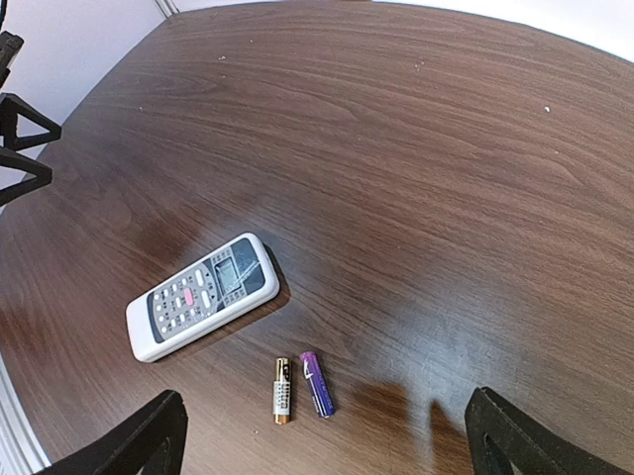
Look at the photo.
A person faces the camera. To push the remote control toward the blue-purple battery at [315, 384], which way should they slide it, their right or left?
Answer:
left
To set a cup at the far left of the pair in the image, next to which object should it go, the blue-purple battery at [315, 384] or the remote control?
Answer:
the remote control
If rows were numbered upward starting from the bottom edge, which of the blue-purple battery at [315, 384] or the remote control would be in a higher-numbered row?
Answer:
the remote control
